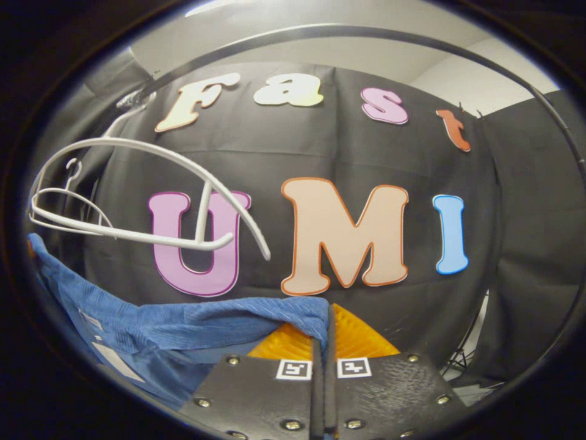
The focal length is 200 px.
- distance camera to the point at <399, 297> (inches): 17.1
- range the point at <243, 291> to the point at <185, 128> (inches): 21.4
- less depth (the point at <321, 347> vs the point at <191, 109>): point at <321, 347>
